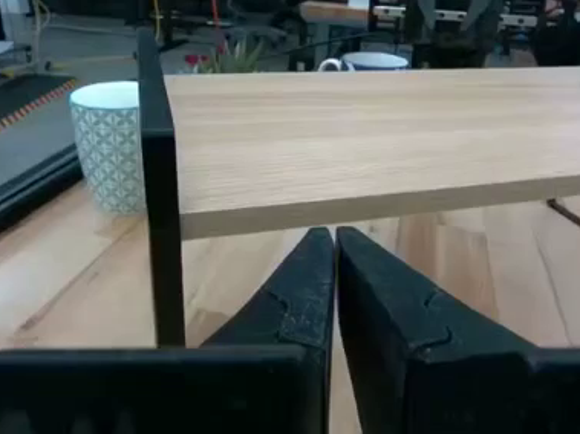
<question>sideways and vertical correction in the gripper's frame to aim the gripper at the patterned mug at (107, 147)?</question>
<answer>left 16.9 cm and down 7.9 cm</answer>
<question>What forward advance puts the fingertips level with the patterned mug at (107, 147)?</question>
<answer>approx. 31.6 cm</answer>
